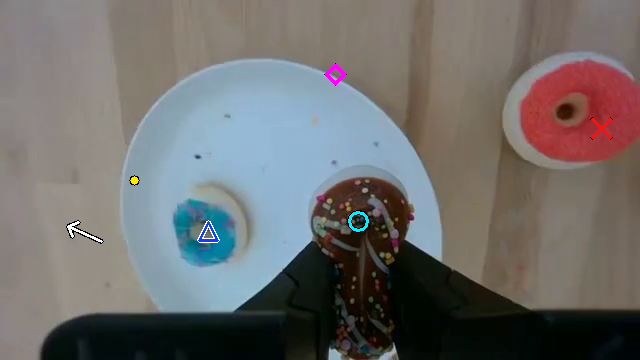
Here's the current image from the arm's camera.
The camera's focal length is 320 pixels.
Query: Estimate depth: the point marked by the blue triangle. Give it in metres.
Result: That's 0.192m.
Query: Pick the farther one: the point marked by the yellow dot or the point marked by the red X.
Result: It's the point marked by the yellow dot.
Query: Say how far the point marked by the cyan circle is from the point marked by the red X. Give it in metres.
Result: About 0.117m.
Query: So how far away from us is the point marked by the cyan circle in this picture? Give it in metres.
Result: About 0.083m.
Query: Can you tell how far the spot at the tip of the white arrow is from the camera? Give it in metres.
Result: Around 0.255m.
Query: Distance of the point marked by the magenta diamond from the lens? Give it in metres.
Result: The camera is 0.173m from the point marked by the magenta diamond.
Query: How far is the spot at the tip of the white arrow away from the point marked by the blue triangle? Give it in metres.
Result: That's roughly 0.149m.
